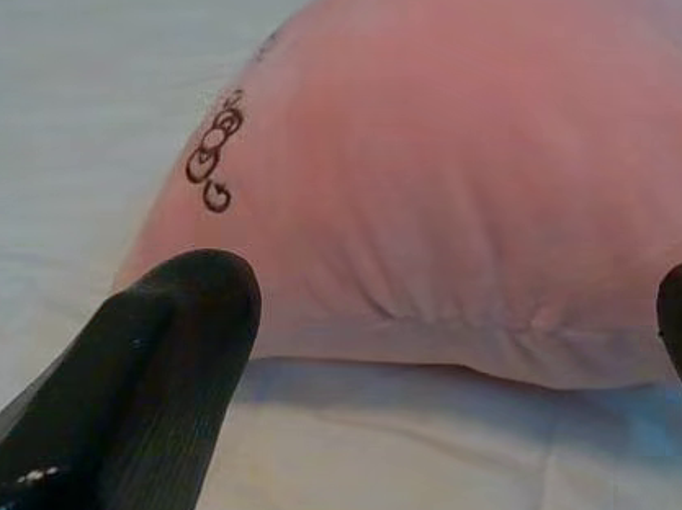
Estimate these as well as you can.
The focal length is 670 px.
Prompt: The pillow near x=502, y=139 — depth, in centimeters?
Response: 21.1 centimetres

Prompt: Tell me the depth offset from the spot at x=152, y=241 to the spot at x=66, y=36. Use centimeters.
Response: 31.0 centimetres

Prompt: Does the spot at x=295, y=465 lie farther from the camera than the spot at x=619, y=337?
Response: yes

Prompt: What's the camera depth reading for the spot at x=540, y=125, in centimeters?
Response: 20.8 centimetres

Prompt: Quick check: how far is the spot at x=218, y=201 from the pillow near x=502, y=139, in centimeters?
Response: 10.6 centimetres

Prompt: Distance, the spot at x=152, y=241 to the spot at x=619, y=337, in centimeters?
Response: 17.4 centimetres

